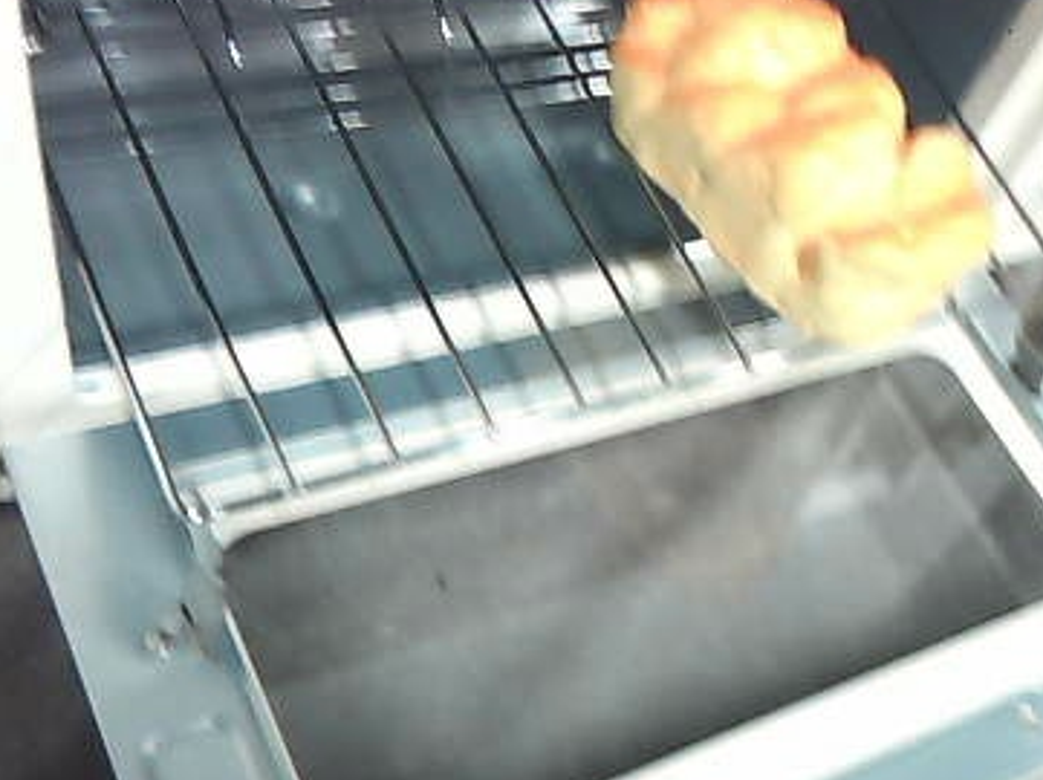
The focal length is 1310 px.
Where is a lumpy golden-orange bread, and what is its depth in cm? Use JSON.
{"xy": [847, 212], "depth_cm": 30.5}
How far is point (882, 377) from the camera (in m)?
0.444
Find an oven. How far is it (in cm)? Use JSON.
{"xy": [475, 550], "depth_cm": 36.4}
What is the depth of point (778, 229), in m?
0.306
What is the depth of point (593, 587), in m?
0.369
